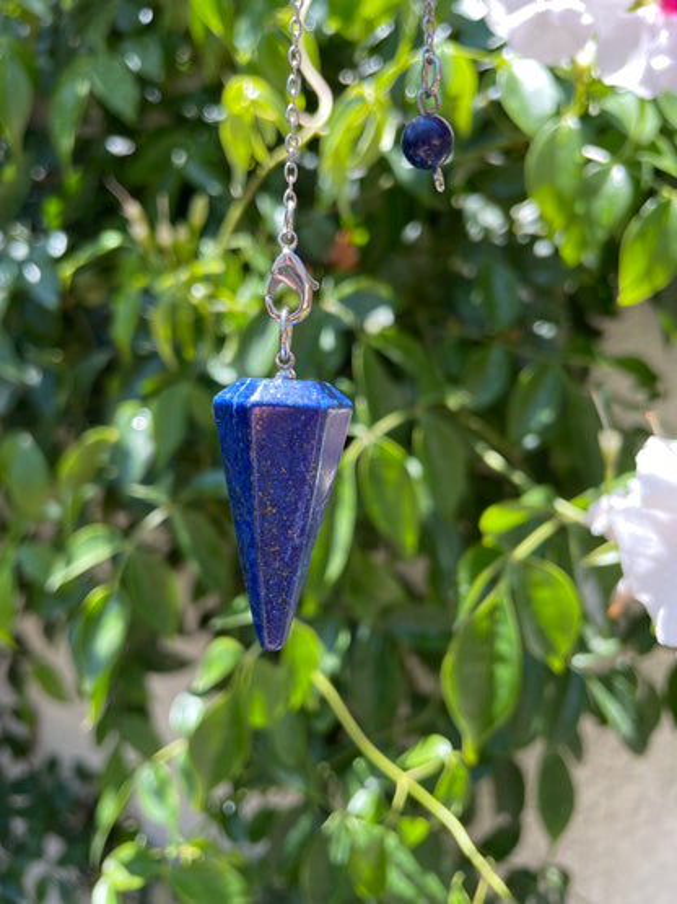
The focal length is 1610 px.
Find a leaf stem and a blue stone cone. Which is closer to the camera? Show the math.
Leaf stem: at (410, 785), depth ≈ 34.3 cm
Blue stone cone: at (279, 486), depth ≈ 22.6 cm
Compare the depths: 22.6 < 34.3
Closer to the camera: blue stone cone
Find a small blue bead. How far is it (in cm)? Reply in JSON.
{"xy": [428, 142], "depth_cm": 25.4}
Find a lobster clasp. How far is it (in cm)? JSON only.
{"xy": [292, 280], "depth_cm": 23.5}
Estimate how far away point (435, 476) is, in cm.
36.4
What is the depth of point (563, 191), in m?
0.323
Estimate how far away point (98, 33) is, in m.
0.401
